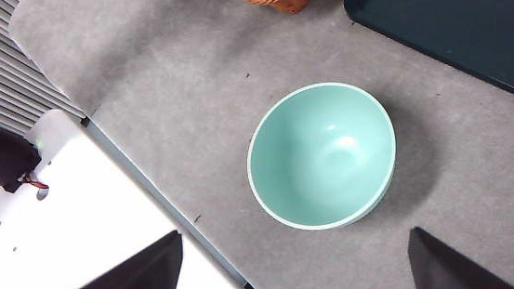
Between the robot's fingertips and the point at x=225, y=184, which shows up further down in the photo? The robot's fingertips
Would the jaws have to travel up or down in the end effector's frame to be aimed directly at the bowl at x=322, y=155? Down
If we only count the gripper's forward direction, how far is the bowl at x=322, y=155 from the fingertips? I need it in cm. About 24.1 cm
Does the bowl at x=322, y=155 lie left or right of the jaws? Right
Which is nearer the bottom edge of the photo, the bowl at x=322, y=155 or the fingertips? The fingertips
